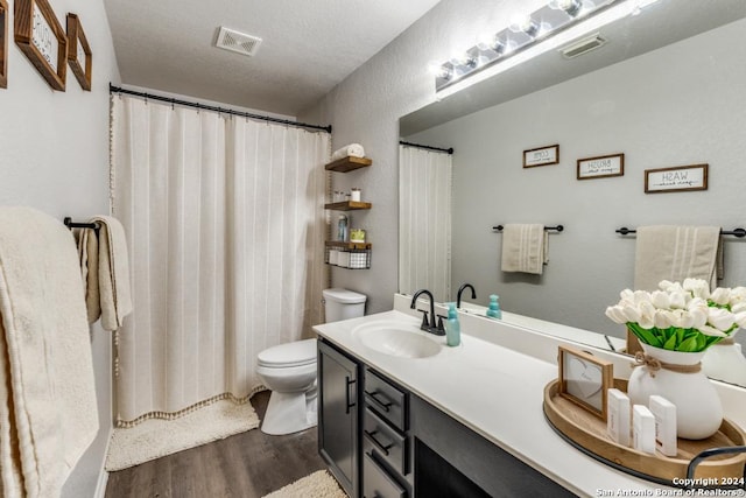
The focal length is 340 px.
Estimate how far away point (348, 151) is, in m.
2.22
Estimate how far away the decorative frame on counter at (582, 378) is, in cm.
88.8
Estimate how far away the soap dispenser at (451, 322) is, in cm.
142.6
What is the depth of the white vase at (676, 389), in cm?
74.0
